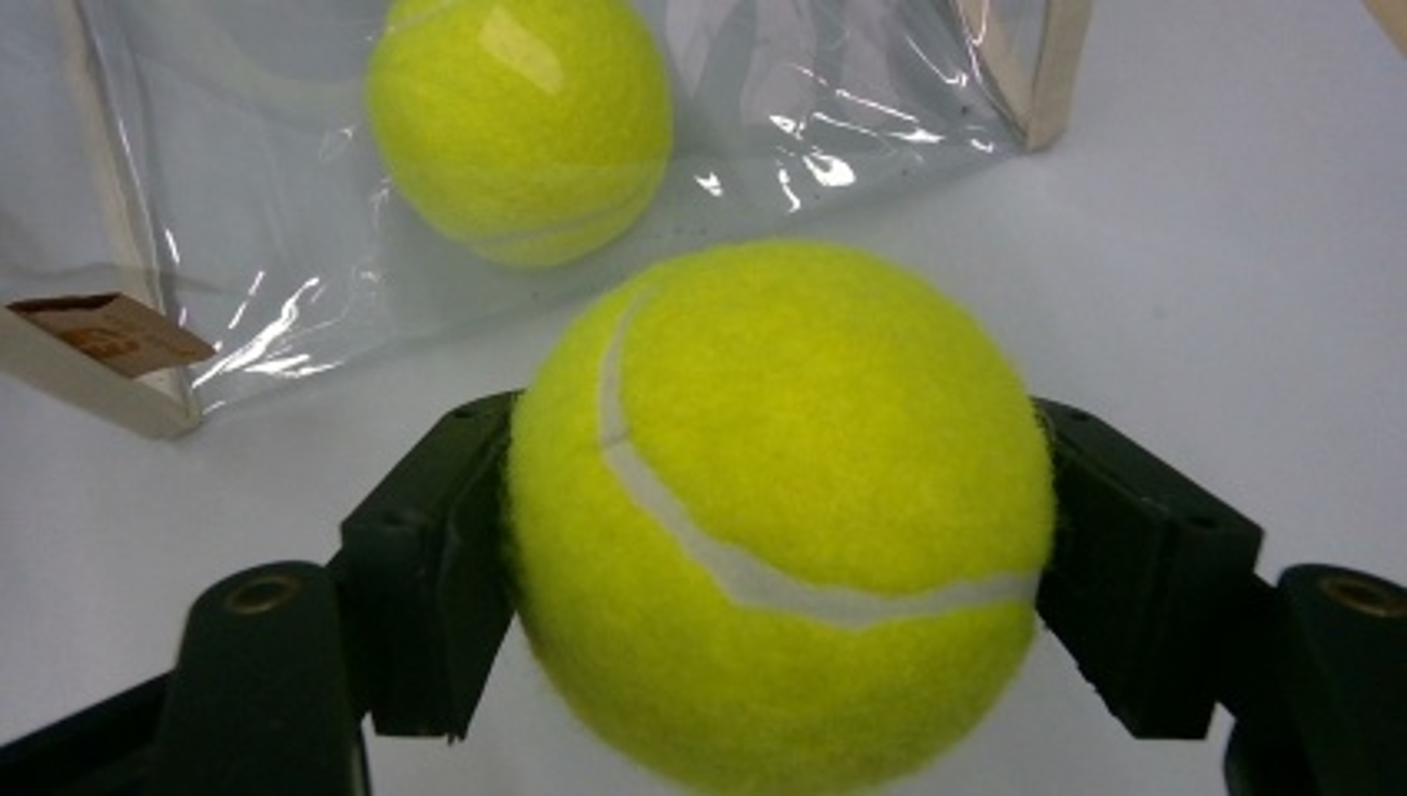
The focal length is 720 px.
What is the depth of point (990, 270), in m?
0.19
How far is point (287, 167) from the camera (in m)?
0.20
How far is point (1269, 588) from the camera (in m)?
0.07
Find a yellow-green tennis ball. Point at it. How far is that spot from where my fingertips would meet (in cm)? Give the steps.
Where the fingertips would meet: pixel (759, 439), depth ≈ 11.2 cm
Yellow-green tennis ball: pixel (784, 499), depth ≈ 6.6 cm
Ahead = object depth - fingertip depth = 6.6 - 11.2 = -4.6 cm
Right of the fingertips ≈ -0.1 cm
Down from the fingertips ≈ 0.3 cm
Total distance = √(ahead² + right² + down²) = √((-4.6)² + (-0.1)² + 0.3²) = 4.6 cm
